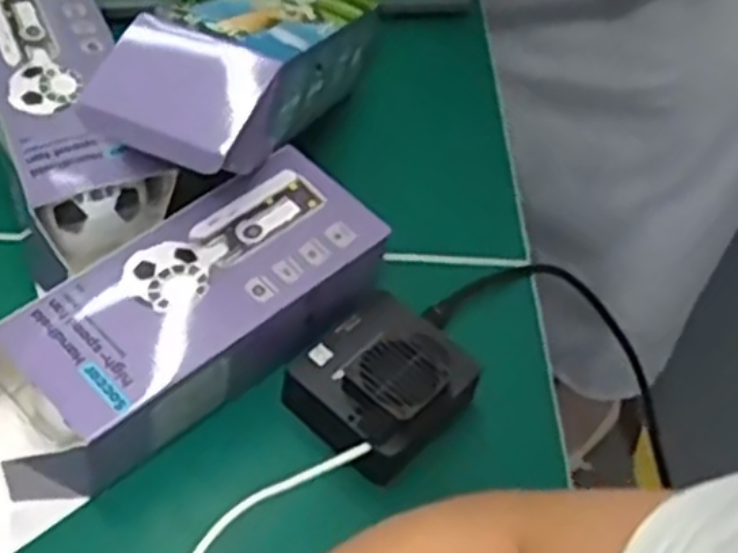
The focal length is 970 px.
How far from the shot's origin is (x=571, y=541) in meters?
0.349

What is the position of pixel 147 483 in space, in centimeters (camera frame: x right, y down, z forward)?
(-11.1, 10.3, 47.4)

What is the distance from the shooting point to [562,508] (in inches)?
14.32

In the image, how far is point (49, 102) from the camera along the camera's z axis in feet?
1.718

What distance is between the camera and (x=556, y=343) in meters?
1.219

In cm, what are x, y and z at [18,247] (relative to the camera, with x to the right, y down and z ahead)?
(-20.1, -1.7, 54.1)

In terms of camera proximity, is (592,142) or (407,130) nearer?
(407,130)

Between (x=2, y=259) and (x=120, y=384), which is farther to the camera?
(x=2, y=259)

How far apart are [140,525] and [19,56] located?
0.277 metres

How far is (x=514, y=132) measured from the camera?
1.098 metres

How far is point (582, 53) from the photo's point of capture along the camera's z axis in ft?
3.260

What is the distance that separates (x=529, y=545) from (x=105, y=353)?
0.205m

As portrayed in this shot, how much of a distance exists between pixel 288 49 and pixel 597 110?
628 mm

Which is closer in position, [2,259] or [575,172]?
[2,259]

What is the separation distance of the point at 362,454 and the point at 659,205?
2.464 ft

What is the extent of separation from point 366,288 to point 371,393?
8.2cm

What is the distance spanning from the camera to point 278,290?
18.49 inches

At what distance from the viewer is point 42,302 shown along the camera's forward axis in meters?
0.447

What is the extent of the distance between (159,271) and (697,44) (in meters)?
0.687

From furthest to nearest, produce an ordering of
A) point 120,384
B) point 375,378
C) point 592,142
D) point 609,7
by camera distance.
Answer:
point 592,142 → point 609,7 → point 375,378 → point 120,384

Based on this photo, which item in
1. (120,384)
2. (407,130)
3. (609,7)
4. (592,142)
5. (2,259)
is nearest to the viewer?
(120,384)

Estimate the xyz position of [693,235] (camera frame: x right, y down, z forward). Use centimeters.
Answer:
(37.0, -4.7, 116.5)

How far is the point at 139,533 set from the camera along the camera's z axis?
0.460 metres
